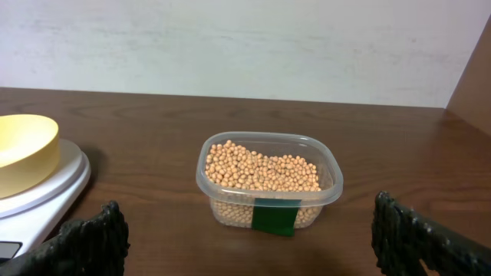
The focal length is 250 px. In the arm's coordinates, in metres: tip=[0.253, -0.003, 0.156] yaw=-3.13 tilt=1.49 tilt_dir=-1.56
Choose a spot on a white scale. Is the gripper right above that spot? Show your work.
White scale: at (33, 210)
Where the gripper would land: below the picture
Gap right in the picture ~ -0.221 m
Gap up in the picture ~ 0.126 m
Picture right, in the arm's axes = (cos(yaw), sin(yaw)) = (cos(-3.13), sin(-3.13)) = (-1.000, -0.012)
Picture up, in the arm's axes = (-sin(yaw), cos(yaw)) = (0.012, -1.000)
Move = gap right * picture right + gap up * picture up = -0.221 * (-1.000, -0.012) + 0.126 * (0.012, -1.000) = (0.223, -0.123) m
New position = tip + move = (0.253, -0.003) + (0.223, -0.123) = (0.476, -0.126) m
Length of the move = sqrt(0.223**2 + (-0.123)**2) = 0.255 m
Lined up (within 0.02 m)? 0.255 >= 0.02, so no
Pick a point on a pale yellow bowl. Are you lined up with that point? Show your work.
Pale yellow bowl: at (29, 171)
Where the gripper would land: below the picture
Gap right in the picture ~ -0.220 m
Gap up in the picture ~ 0.141 m
Picture right, in the arm's axes = (cos(yaw), sin(yaw)) = (cos(-3.13), sin(-3.13)) = (-1.000, -0.012)
Picture up, in the arm's axes = (-sin(yaw), cos(yaw)) = (0.012, -1.000)
Move = gap right * picture right + gap up * picture up = -0.220 * (-1.000, -0.012) + 0.141 * (0.012, -1.000) = (0.222, -0.138) m
New position = tip + move = (0.253, -0.003) + (0.222, -0.138) = (0.475, -0.141) m
Length of the move = sqrt(0.222**2 + (-0.138)**2) = 0.261 m
Lined up (within 0.02 m)? 0.261 >= 0.02, so no
